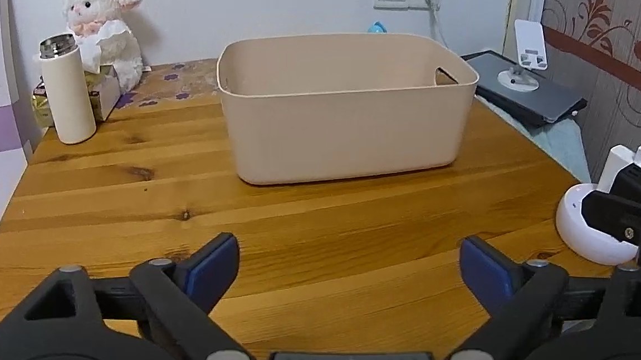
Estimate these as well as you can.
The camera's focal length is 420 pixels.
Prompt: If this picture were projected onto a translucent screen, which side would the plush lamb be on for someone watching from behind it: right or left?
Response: right

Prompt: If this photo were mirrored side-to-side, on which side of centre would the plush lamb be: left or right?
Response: right

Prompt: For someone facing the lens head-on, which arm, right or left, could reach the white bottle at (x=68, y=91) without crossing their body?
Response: right

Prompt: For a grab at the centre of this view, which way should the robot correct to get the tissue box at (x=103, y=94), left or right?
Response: left

